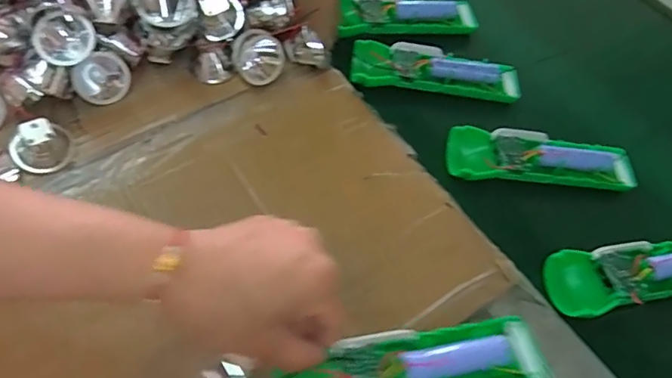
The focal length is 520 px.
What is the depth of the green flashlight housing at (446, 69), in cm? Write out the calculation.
Edges: (351, 60), (518, 79)
Physical size ≈ 16.3 cm
Apparent size = √((518 − 351)² + (79 − 60)²) = 168 px
Distance from the camera = focal length × physical size / apparent size = 520 × 16.3 / 168 = 50.5 cm
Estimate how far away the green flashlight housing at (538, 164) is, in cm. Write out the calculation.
Edges: (445, 150), (631, 164)
Physical size ≈ 16.2 cm
Apparent size = √((631 − 445)² + (164 − 150)²) = 187 px
Distance from the camera = focal length × physical size / apparent size = 520 × 16.2 / 187 = 45.0 cm
